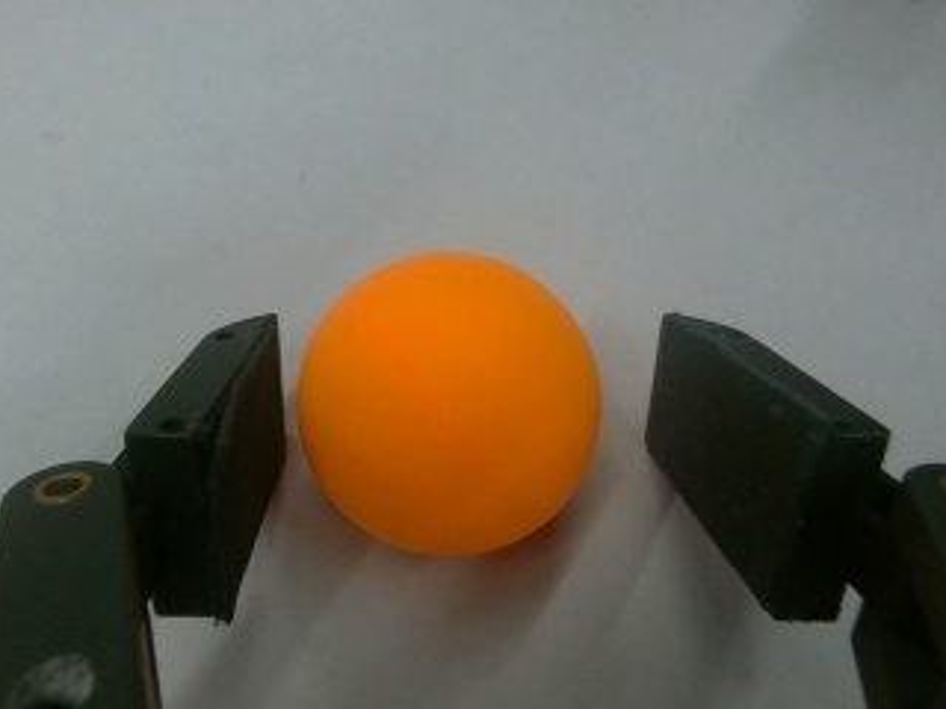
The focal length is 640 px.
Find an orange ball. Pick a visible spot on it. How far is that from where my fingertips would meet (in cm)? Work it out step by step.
Where the fingertips would meet: at (459, 366), depth ≈ 11.2 cm
Orange ball: at (450, 391), depth ≈ 6.9 cm
Ahead = object depth - fingertip depth = 6.9 - 11.2 = -4.3 cm
Right of the fingertips ≈ -0.5 cm
Down from the fingertips ≈ 0.2 cm
Total distance = √(ahead² + right² + down²) = √((-4.3)² + (-0.5)² + 0.2²) = 4.3 cm
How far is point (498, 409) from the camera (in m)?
0.069
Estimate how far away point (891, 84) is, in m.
0.146
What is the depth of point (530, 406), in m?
0.070
